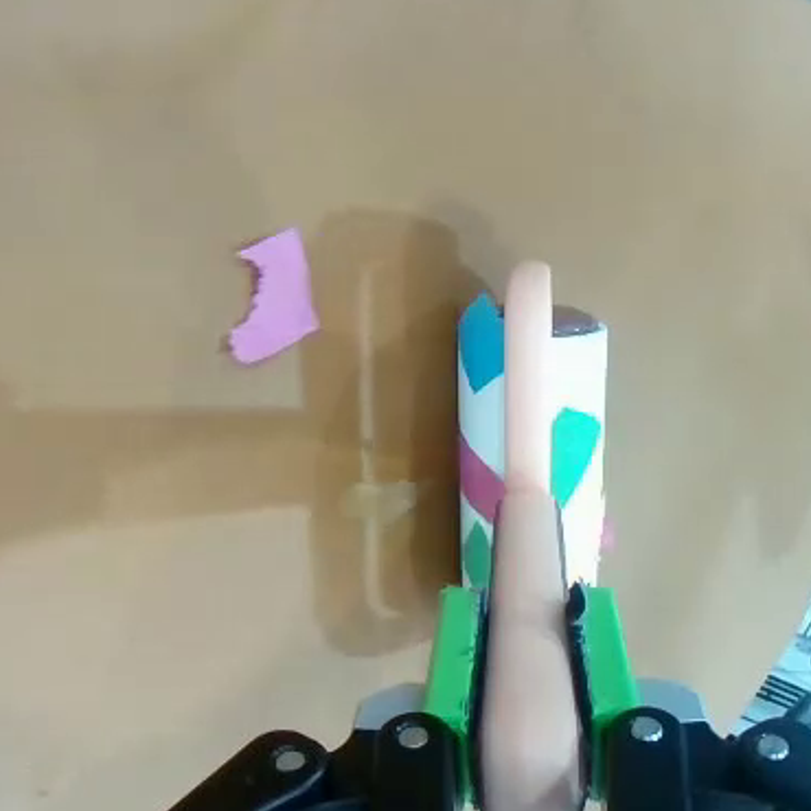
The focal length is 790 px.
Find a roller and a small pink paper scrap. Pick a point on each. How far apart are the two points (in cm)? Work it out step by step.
Roller: at (533, 437), depth ≈ 17.0 cm
Small pink paper scrap: at (270, 301), depth ≈ 18.3 cm
Difference across the image ≈ 7.1 cm
Depth difference = 18.3 − 17.0 = 1.3 cm
Straight-line distance = √(difference across the image² + depth difference²) = √(7.1² + 1.3²) = 7.2 cm
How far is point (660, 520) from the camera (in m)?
0.401
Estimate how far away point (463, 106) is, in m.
0.223
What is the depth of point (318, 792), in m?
0.100
